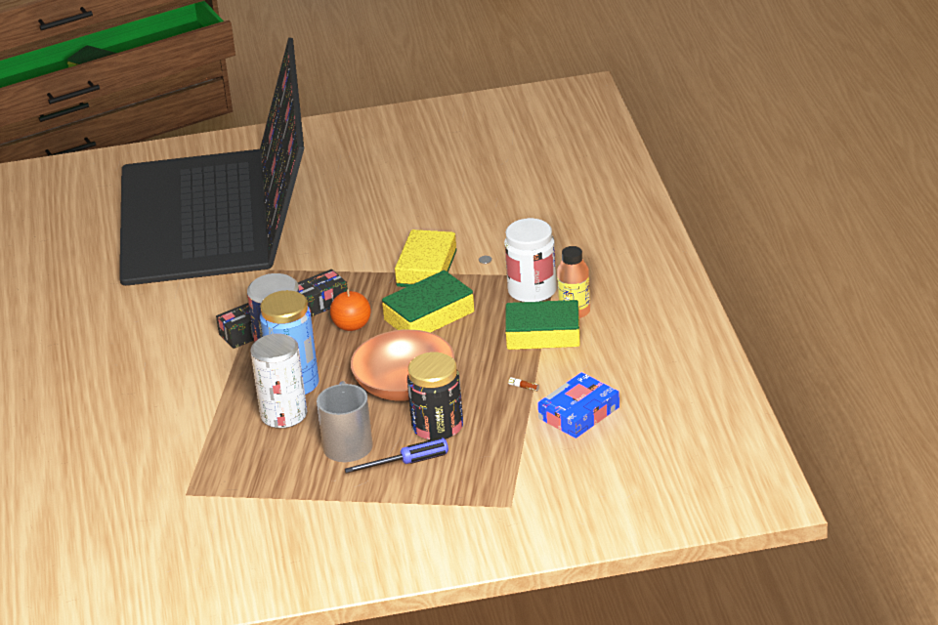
How far into the scene is the sponge at [429, 304], counting from the camera?
~3.54 m.
Where along the depth axis is the surface at [428, 243], counting from the camera?
~3.68 m.
What's the depth to the screwdriver at [410, 454]?
~3.29 m.
Determine whether the surface at [309, 180] is positioned at a distance of less than 9 m from the camera. (yes/no)
Yes.
Tell me the distance between the camera and the can at [278, 380].
~3.33 m.
ok so the surface at [447, 53] and the surface at [422, 335], which one is further away from the camera in this shot
The surface at [447, 53].
